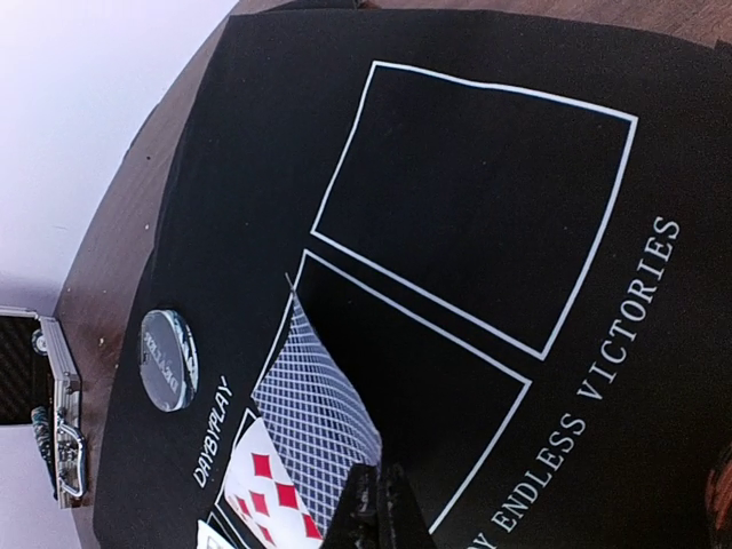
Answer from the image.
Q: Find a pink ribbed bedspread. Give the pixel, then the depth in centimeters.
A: I'd need a view that shows the pink ribbed bedspread, and this one doesn't.
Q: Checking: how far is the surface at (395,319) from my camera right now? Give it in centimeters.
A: The depth of the surface at (395,319) is 12.2 cm.
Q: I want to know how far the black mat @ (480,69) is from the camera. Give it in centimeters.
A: Measured from the camera, the black mat @ (480,69) is 11.1 cm away.
